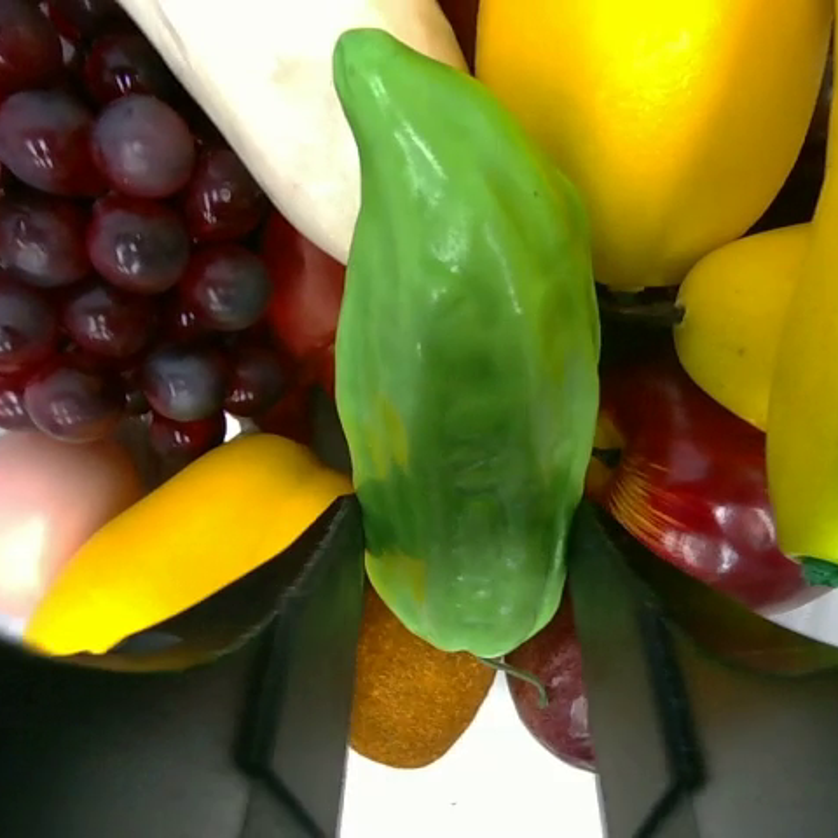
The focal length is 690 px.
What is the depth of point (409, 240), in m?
0.101
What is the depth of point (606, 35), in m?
0.114
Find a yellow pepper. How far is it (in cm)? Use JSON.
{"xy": [175, 543], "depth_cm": 16.4}
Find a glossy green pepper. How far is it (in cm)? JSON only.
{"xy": [461, 350], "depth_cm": 10.7}
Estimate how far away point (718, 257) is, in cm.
13.1
